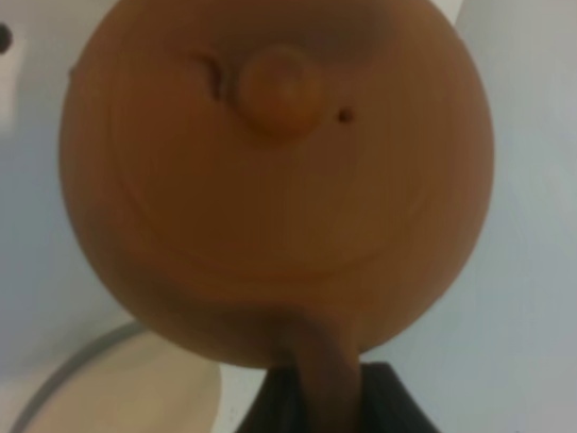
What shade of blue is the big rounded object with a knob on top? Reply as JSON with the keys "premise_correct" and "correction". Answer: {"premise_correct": false, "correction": "The big rounded object with a knob is brown, not blue."}
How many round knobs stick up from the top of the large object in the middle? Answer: Just one
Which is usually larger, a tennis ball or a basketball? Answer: A basketball is usually larger than a tennis ball.
How far from the camera would you say pixel x=531, y=432 is? Reply in plain English. Answer: It's 15.4 in away.
Which object has the greater depth, the teapot @ x=277, y=163 or pixel x=485, y=36? Reply in plain English. Answer: I think pixel x=485, y=36.
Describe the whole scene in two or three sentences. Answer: A glossy brown rounded object that looks like a teapot, seen from above, fills most of the view over a pale grey surface. Dark gripper fingers show at the bottom edge, around a brown part that sticks out from it. A cream-coloured rounded item with a dark rim is partly visible at the lower left.
Who is nearer to the camera, pixel x=66, y=56 or pixel x=287, y=295? Reply in plain English. Answer: Pixel x=287, y=295 is closer to the camera.
